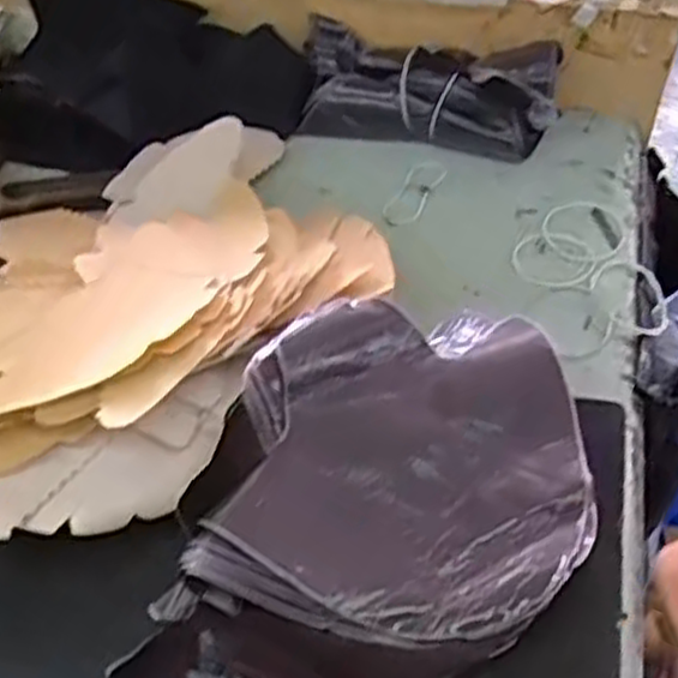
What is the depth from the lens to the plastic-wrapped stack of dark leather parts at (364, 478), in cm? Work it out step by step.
Edges: (187, 544), (594, 544)
Real size across the line of sight ≈ 18.3 cm
Size in pixels = 594 − 187 = 407 px
Focal length ≈ 880 px
Distance = focal length × real size / size in pixels = 880 × 18.3 / 407 = 39.6 cm
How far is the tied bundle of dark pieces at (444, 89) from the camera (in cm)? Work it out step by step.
Edges: (314, 77), (555, 105)
Real size across the line of sight ≈ 17.1 cm
Size in pixels = √((555 − 314)² + (105 − 77)²) = 243 px
Distance = focal length × real size / size in pixels = 880 × 17.1 / 243 = 61.9 cm
